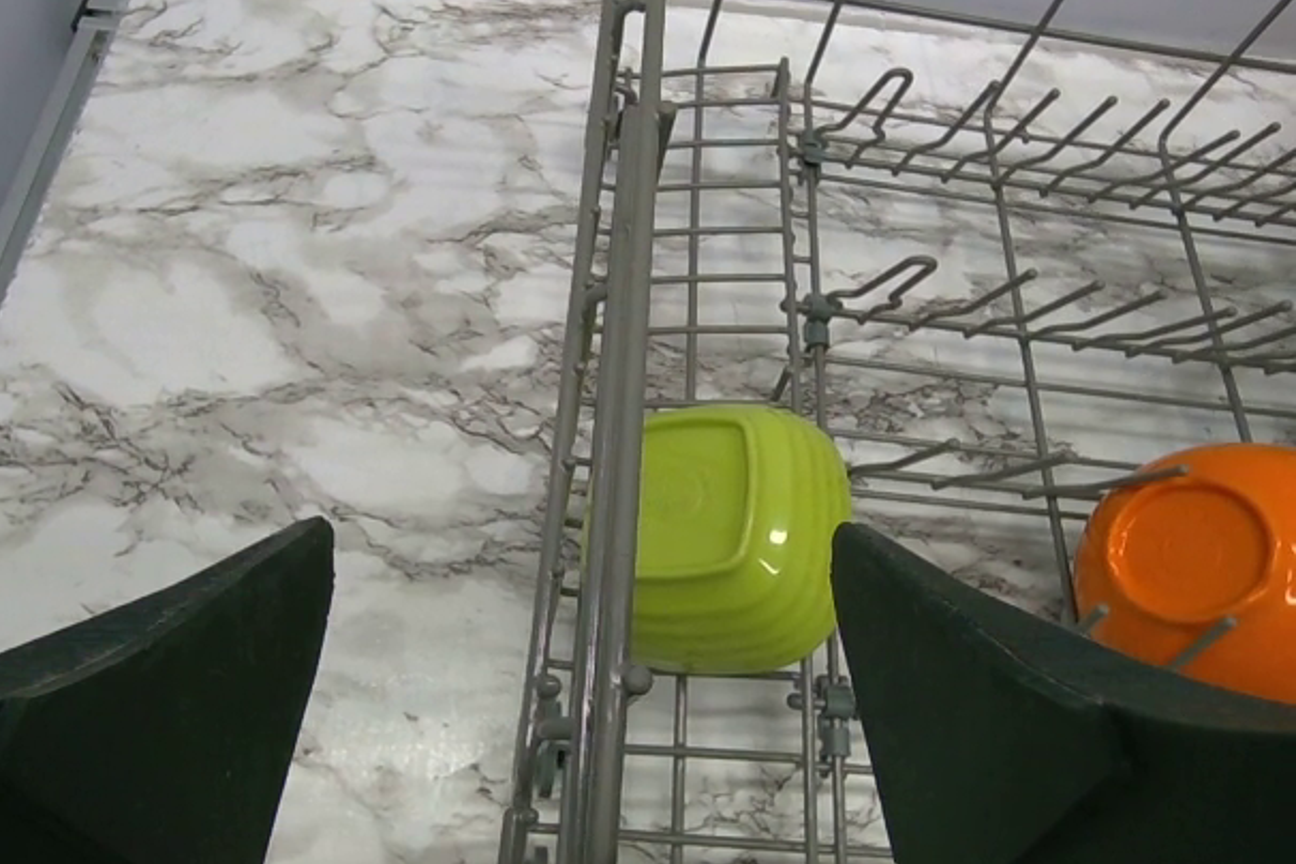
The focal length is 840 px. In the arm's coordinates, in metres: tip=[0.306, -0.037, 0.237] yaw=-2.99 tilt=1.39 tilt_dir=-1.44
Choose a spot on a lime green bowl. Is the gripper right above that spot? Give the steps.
Lime green bowl: pixel (743, 484)
Spot straight below the gripper: (541, 749)
Error right in the picture ≈ 0.060 m
Error up in the picture ≈ 0.066 m
Picture right, in the arm's axes = (cos(yaw), sin(yaw)) = (cos(-2.99), sin(-2.99)) = (-0.989, -0.151)
Picture up, in the arm's axes = (-sin(yaw), cos(yaw)) = (0.151, -0.989)
Move = error right * picture right + error up * picture up = 0.060 * (-0.989, -0.151) + 0.066 * (0.151, -0.989) = (-0.049, -0.074) m
Target = tip + move = (0.306, -0.037) + (-0.049, -0.074) = (0.257, -0.111) m
Length of the move = sqrt((-0.049)^2 + (-0.074)^2) = 0.089 m
Lined up (within 0.02 m)? 0.089 >= 0.02, so no
